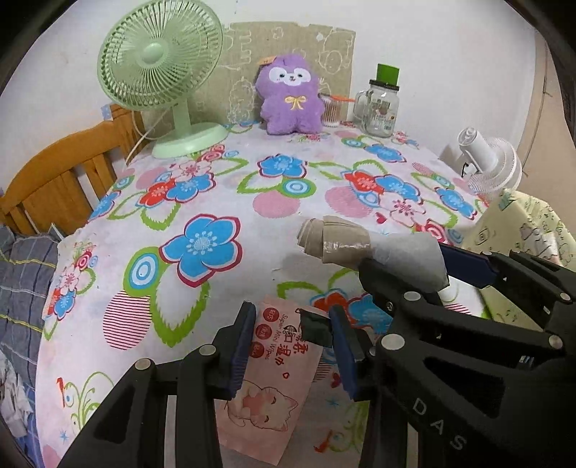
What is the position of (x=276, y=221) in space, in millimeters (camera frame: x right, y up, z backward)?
(-15, 31, -228)

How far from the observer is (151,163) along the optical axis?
1.123 feet

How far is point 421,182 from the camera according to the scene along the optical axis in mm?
308

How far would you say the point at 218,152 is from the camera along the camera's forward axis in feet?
1.174

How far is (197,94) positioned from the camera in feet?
1.347

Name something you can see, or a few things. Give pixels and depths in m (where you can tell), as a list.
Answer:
- wooden bedhead (61, 173)
- glass mug jar (379, 107)
- white fan (489, 161)
- purple plush toy (289, 95): 0.367 m
- green desk fan (161, 72)
- cotton-swab holder (333, 110): 0.442 m

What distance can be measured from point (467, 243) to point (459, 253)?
117 millimetres

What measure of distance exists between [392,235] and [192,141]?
0.402 metres

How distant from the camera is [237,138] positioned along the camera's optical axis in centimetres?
40.5

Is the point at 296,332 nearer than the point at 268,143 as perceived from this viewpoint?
Yes

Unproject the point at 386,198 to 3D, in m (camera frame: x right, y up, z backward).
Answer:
(0.126, 0.069, -0.265)

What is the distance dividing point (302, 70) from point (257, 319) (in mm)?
508

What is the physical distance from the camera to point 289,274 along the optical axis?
0.603 feet

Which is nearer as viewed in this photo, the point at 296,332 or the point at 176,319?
the point at 296,332

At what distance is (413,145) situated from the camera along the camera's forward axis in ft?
1.447

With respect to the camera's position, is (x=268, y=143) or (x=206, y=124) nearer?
(x=268, y=143)

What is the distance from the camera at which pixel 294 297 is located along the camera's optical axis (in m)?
0.170

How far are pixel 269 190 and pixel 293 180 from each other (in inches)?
1.53
